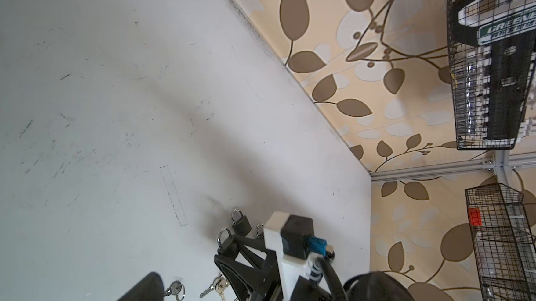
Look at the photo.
the black padlock at pixel (x=227, y=250) lateral side	left
L/R of the dark grey padlock at pixel (x=241, y=226) w.r.t. gripper	left
the black padlock at pixel (x=227, y=250) distance from viewpoint	286mm
